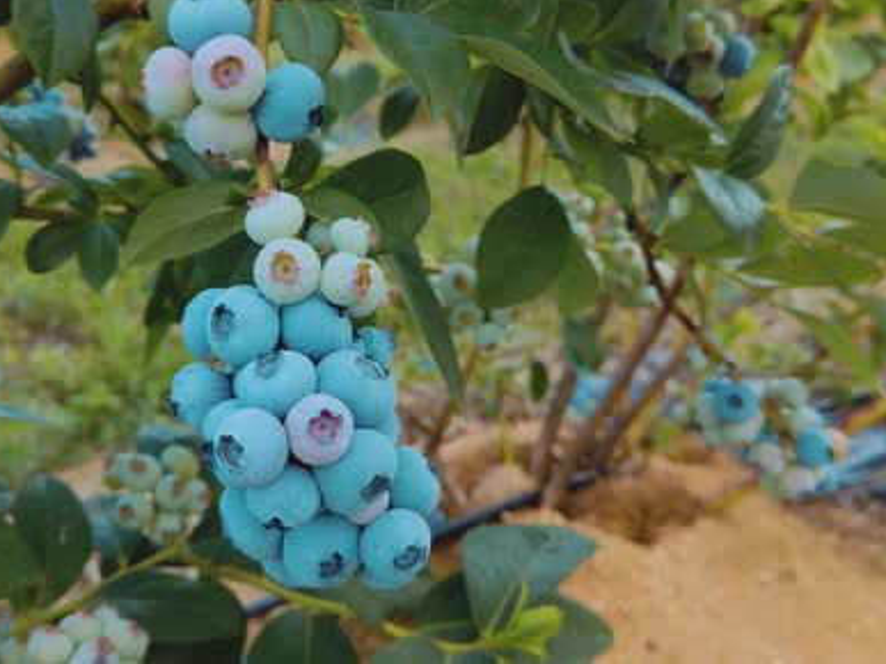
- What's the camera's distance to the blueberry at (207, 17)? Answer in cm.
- 26.2 cm
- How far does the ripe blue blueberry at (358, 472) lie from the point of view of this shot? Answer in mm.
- 244 mm
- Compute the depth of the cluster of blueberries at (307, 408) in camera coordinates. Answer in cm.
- 23.7 cm
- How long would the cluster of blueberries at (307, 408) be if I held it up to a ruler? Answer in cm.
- 7.1 cm
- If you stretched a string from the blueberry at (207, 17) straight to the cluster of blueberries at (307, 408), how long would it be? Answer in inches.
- 3.1 in
